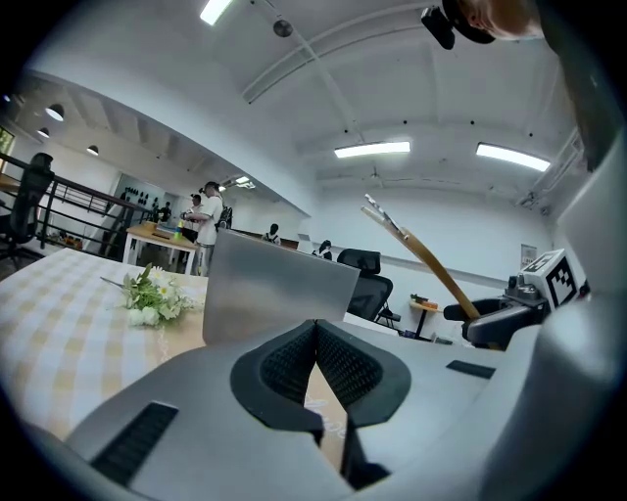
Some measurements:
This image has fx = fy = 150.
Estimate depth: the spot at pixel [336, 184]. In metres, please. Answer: Estimated at 4.171 m.
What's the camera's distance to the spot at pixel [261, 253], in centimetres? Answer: 26.1 cm.
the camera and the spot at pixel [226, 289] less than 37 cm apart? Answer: yes
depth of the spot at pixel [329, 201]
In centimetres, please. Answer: Around 431.9 cm.
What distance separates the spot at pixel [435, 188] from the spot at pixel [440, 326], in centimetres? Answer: That's roughly 317.2 cm.
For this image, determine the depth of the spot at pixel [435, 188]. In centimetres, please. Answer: Roughly 286.7 cm from the viewpoint.
